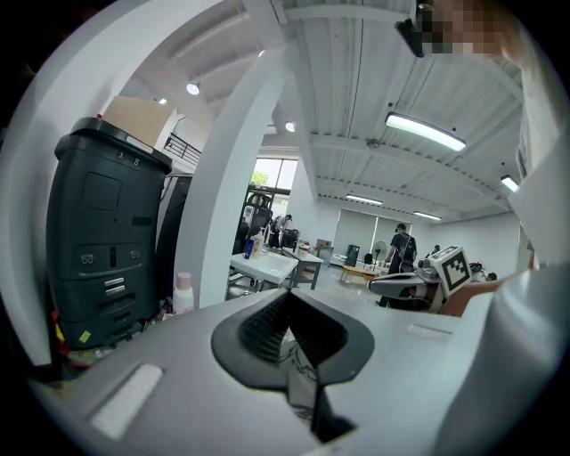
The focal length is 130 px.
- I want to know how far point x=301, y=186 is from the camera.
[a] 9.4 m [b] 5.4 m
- b
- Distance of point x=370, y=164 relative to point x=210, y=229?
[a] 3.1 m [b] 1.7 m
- a
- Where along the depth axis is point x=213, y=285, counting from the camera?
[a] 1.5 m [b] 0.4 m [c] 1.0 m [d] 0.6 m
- d
